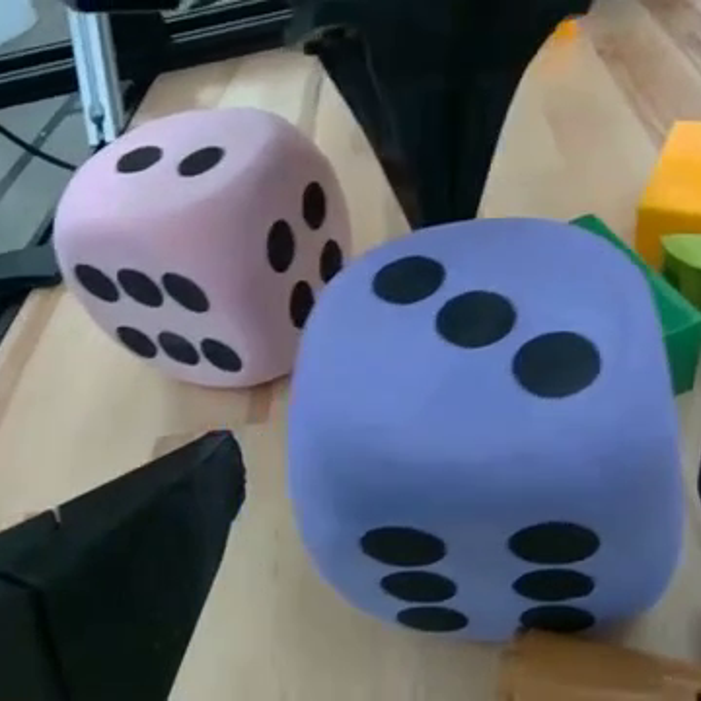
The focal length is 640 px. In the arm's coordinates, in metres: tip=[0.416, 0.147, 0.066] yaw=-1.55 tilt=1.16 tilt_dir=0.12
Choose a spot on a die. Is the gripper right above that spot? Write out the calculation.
Die: at (483, 464)
Going straight down, the gripper lands at: (474, 462)
Error right in the picture ≈ 0.002 m
Error up in the picture ≈ -0.003 m
Picture right, in the arm's axes = (cos(yaw), sin(yaw)) = (cos(-1.55), sin(-1.55)) = (0.021, -1.000)
Picture up, in the arm's axes = (-sin(yaw), cos(yaw)) = (1.000, 0.021)
Move = error right × picture right + error up × picture up = 0.002 × (0.021, -1.000) + (-0.003) × (1.000, 0.021) = (-0.003, -0.002) m
New position = tip + move = (0.416, 0.147) + (-0.003, -0.002) = (0.413, 0.145) m
Distance to move = √((-0.003)² + (-0.002)²) = 0.004 m
Lined up (within 0.02 m)? 0.004 < 0.02, so yes
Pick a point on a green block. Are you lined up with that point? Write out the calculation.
Green block: at (682, 322)
Going straight down, the gripper lands at: (474, 462)
Error right in the picture ≈ 0.061 m
Error up in the picture ≈ 0.076 m
Picture right, in the arm's axes = (cos(yaw), sin(yaw)) = (cos(-1.55), sin(-1.55)) = (0.021, -1.000)
Picture up, in the arm's axes = (-sin(yaw), cos(yaw)) = (1.000, 0.021)
Move = error right × picture right + error up × picture up = 0.061 × (0.021, -1.000) + 0.076 × (1.000, 0.021) = (0.077, -0.059) m
New position = tip + move = (0.416, 0.147) + (0.077, -0.059) = (0.493, 0.088) m
Distance to move = √(0.077² + (-0.059)²) = 0.097 m
Lined up (within 0.02 m)? 0.097 ≥ 0.02, so no
